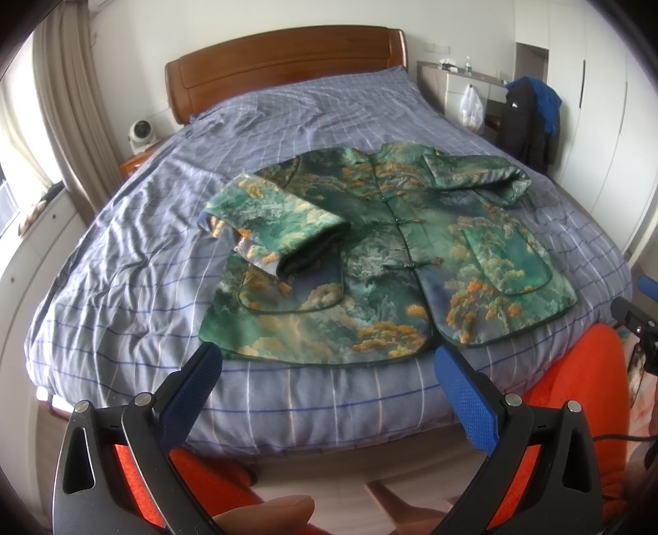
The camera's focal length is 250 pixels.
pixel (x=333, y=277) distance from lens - 0.355 metres
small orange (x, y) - not in frame
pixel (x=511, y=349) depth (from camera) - 0.277 metres
